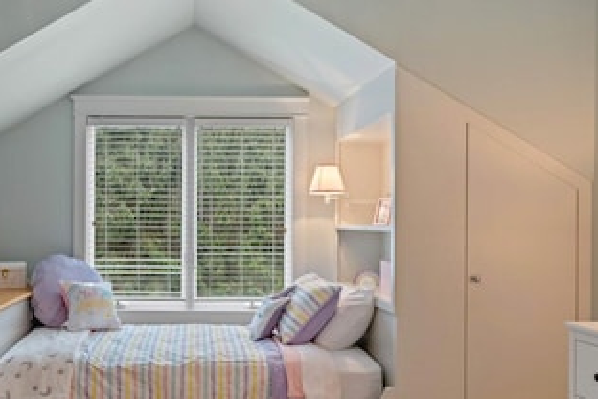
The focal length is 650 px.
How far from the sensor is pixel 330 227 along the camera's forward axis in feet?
14.1

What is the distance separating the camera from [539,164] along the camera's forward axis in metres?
3.35

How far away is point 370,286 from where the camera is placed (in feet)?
12.2

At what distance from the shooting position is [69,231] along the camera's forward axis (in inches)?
160

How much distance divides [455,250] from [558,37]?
3.74 ft

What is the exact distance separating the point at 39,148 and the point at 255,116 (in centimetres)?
143

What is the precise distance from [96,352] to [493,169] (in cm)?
211

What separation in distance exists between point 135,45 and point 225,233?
4.32ft

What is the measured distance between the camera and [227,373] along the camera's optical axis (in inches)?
120

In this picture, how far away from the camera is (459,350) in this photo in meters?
3.24

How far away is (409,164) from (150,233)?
1799 mm

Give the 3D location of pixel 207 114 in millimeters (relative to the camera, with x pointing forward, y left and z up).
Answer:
(4222, 600, 552)

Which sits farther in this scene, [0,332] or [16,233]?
[16,233]

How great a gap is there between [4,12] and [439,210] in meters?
2.28

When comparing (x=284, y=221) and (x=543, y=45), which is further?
(x=284, y=221)

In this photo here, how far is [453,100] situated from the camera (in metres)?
3.31

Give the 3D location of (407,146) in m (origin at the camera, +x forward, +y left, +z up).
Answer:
(3.25, -0.50, 0.25)

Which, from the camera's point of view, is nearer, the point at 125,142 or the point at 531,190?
the point at 531,190

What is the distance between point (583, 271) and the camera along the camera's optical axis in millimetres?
3345

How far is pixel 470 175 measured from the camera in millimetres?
3292

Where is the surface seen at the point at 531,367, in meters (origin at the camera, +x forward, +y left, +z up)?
(3.29, -1.08, -0.80)
